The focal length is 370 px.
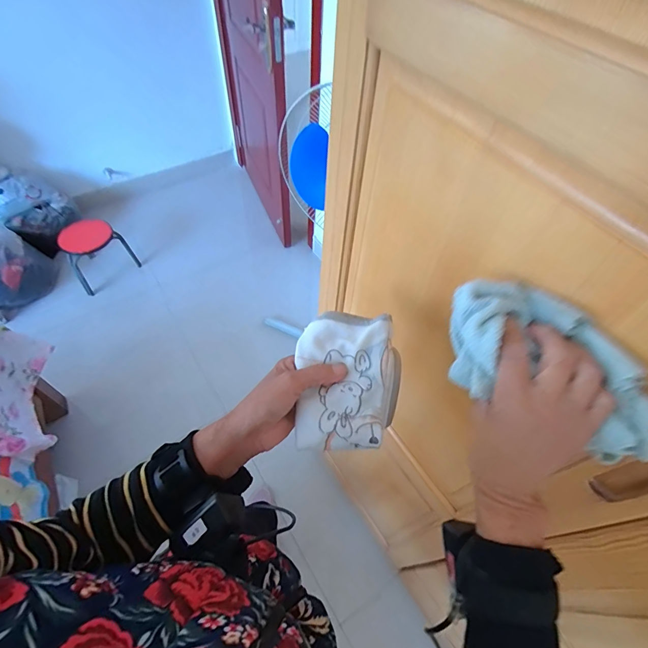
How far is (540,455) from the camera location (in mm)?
276

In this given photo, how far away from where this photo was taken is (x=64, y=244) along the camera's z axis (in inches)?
70.12

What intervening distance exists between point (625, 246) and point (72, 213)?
2477mm

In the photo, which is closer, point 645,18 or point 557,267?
point 645,18

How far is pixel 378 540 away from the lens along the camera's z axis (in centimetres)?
115.7

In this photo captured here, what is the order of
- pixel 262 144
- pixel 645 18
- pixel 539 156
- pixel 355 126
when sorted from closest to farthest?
1. pixel 645 18
2. pixel 539 156
3. pixel 355 126
4. pixel 262 144

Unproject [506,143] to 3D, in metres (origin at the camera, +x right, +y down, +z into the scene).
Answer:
(0.140, -0.139, 0.286)

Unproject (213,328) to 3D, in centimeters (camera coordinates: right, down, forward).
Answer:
(-59.1, 2.6, 200.0)

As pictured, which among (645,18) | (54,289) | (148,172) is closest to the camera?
(645,18)

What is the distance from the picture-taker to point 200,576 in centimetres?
29.2

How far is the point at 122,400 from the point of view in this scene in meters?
1.659

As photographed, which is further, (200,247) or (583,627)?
(200,247)

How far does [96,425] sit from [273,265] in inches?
45.62

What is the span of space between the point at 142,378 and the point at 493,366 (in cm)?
179.9

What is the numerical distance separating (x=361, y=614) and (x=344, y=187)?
1277mm

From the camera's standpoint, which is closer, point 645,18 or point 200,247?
point 645,18

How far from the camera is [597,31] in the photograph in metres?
0.212

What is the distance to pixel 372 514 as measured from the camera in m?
1.131

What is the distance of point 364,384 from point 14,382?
133.1 centimetres

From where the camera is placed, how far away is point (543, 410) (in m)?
0.267

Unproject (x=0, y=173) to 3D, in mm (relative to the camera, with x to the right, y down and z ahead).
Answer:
(-1570, -730, 1812)

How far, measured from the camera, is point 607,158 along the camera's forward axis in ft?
0.766

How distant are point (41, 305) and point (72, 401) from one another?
55.6 cm
